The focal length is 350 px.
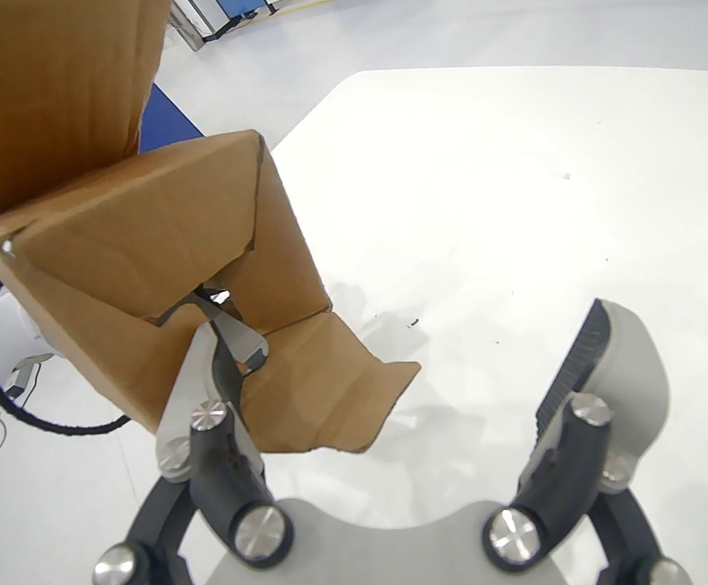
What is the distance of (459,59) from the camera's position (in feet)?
6.268

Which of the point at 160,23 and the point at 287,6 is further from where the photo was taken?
the point at 287,6

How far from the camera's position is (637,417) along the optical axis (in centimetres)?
6.8

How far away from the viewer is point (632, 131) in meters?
0.320

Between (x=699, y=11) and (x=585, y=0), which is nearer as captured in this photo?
(x=699, y=11)

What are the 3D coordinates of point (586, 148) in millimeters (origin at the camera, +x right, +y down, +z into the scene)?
(238, -148, 335)

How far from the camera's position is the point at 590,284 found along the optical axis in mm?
261

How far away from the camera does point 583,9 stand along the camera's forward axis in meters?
1.646

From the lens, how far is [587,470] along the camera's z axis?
58 mm

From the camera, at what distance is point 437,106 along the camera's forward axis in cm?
49.6

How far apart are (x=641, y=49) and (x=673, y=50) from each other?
0.120 m

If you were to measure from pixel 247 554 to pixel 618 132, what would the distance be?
0.444 m

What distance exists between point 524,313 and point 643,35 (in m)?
1.894

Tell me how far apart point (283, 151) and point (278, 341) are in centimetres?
56.3

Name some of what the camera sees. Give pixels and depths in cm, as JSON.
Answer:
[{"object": "carton", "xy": [127, 261], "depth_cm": 10.1}]

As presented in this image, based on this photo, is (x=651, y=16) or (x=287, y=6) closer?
(x=651, y=16)

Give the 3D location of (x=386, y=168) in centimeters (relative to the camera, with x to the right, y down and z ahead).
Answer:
(4.8, -16.6, 46.9)

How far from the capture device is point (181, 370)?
0.349 feet
